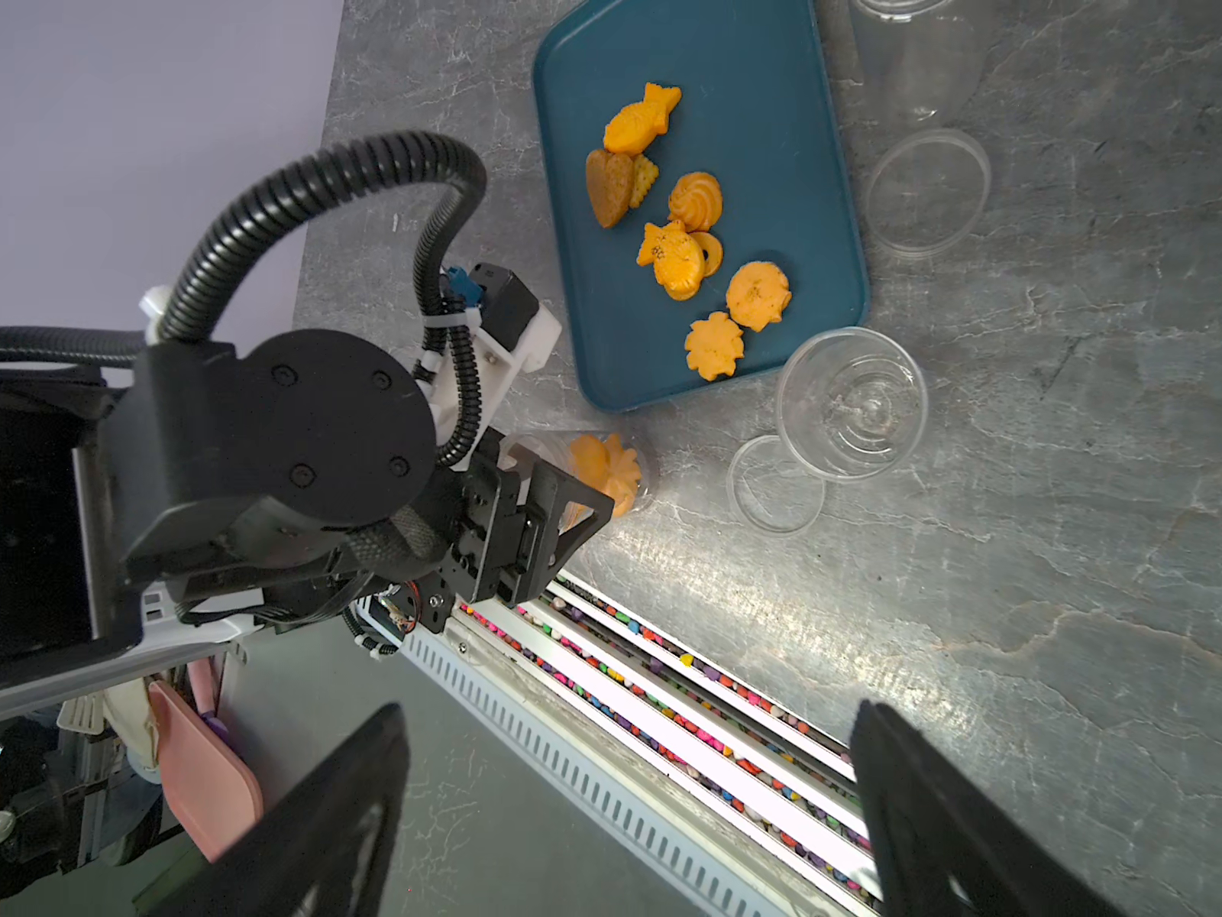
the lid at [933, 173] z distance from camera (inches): 12
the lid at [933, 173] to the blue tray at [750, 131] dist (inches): 5
